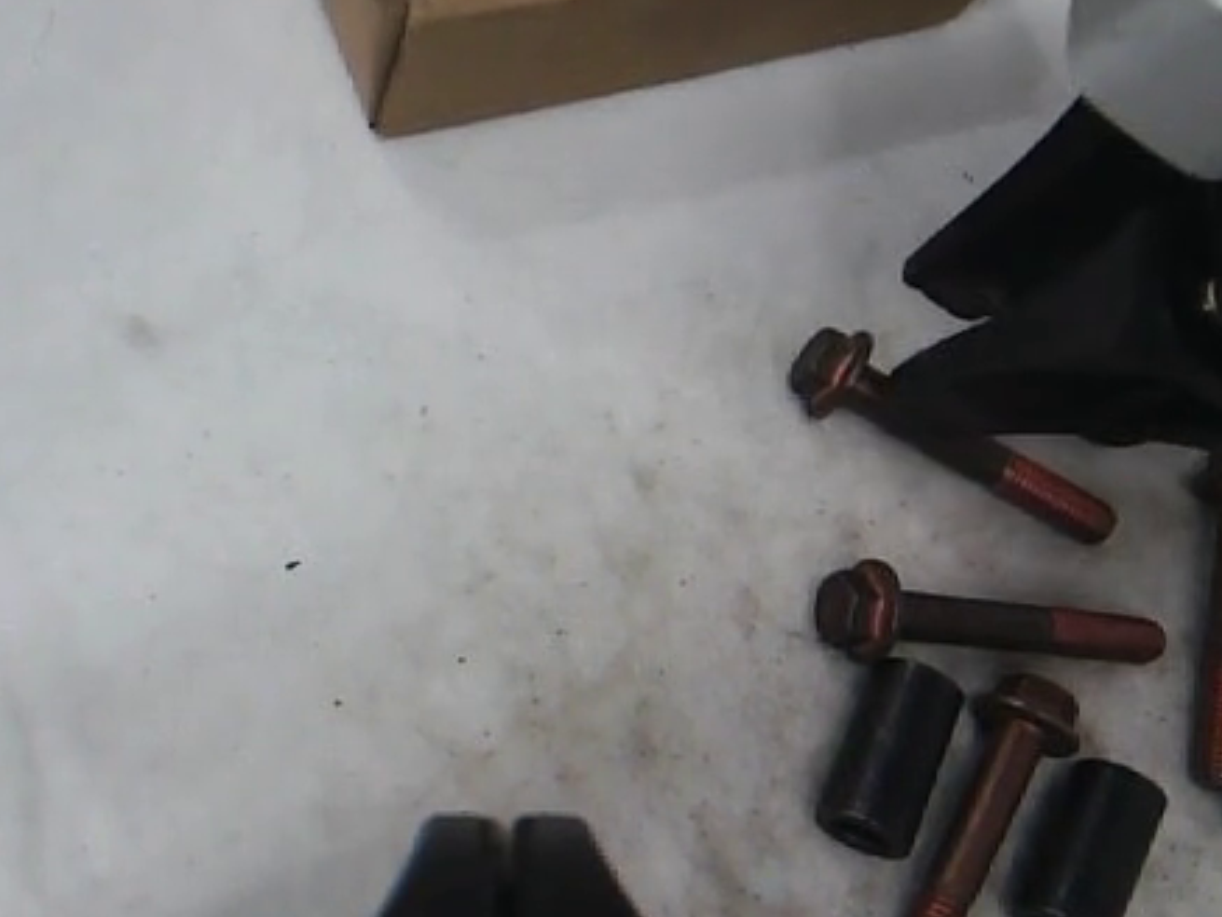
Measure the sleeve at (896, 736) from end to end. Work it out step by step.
Real span ~ 3.6 cm
Opposite edges: (855, 847), (923, 666)
Span in the image = sqrt((923 - 855)**2 + (847 - 666)**2) = 193 px
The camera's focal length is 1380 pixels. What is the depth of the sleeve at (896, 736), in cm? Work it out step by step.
Depth = focal length * real span / span in the image = 1380 * 3.6 / 193 = 25.7 cm
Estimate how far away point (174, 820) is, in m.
0.237
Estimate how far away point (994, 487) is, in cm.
28.8
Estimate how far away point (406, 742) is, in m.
0.249
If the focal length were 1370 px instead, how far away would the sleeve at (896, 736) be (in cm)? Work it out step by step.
Depth = focal length * real span / span in the image = 1370 * 3.6 / 193 = 25.6 cm
